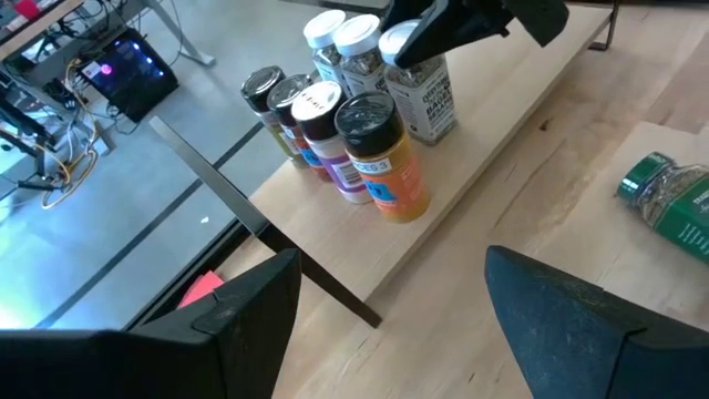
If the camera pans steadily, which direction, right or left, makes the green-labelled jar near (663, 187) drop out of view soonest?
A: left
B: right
A
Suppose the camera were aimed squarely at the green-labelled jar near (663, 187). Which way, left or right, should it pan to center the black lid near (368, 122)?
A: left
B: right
A
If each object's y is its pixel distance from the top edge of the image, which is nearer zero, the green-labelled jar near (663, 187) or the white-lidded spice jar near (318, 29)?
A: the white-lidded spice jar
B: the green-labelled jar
A
